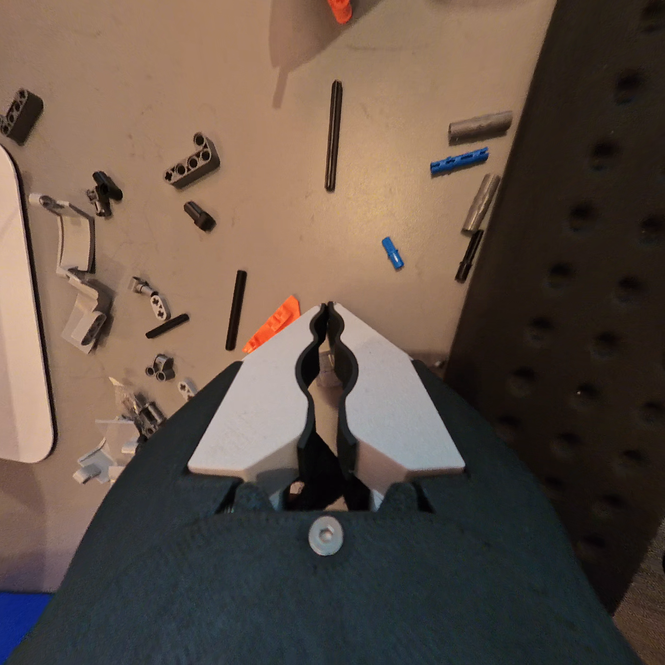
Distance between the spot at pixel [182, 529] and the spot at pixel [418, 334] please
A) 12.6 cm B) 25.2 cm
A
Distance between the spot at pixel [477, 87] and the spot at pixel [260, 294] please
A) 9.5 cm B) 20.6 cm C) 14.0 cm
C
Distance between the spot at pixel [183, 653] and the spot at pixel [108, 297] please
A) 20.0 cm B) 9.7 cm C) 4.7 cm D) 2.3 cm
A
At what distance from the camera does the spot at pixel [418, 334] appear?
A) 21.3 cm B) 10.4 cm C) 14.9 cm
C
